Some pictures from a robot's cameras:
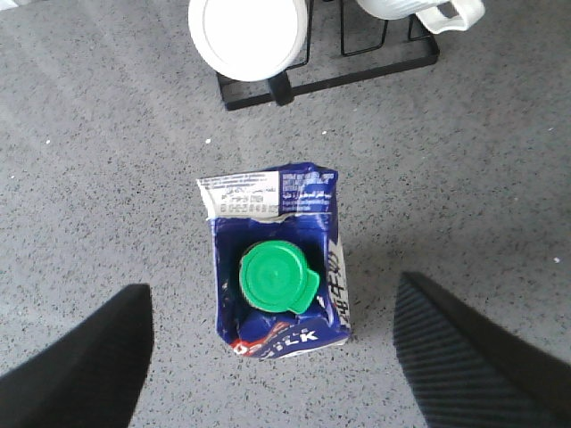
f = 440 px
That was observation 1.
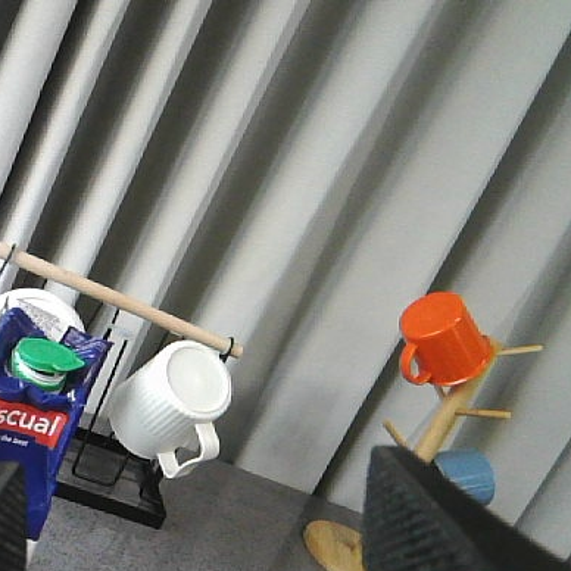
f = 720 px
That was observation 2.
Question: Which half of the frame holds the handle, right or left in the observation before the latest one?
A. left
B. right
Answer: B

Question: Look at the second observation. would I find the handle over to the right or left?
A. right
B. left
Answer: B

